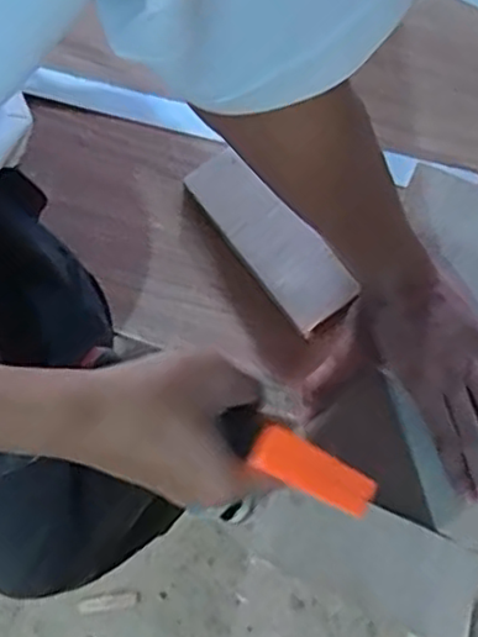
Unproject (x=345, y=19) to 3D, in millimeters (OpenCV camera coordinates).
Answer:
(39, -111, 275)

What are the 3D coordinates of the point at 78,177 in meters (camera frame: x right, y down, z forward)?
(-0.135, -0.121, 0.650)

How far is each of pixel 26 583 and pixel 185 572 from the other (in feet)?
1.921

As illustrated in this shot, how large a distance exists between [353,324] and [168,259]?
162 millimetres

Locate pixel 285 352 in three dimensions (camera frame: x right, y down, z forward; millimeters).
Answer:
(36, 24, 593)

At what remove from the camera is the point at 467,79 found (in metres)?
0.661

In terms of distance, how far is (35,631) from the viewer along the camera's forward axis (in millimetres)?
1260

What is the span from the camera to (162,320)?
620mm

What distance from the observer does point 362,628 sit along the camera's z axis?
124.0cm

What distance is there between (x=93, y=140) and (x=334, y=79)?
398 millimetres

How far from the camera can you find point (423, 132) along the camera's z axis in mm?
644

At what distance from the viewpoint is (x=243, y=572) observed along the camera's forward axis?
4.215 ft

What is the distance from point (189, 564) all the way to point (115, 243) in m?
0.802

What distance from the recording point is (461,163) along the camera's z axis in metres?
0.637

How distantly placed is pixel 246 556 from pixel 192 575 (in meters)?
0.092

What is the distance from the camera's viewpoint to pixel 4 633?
4.145 ft

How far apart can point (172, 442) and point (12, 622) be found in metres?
1.031

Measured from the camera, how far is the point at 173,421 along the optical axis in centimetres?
37.1
